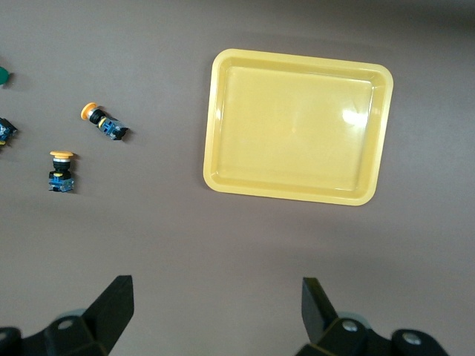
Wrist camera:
Prompt: In the real world, how wide is the yellow tray? No need to be exact.
Response: I'd put it at 339 millimeters.

Prompt: Looking at this photo, what's the depth of the yellow tray? No need to be exact.
Response: The camera is 561 millimeters from the yellow tray.

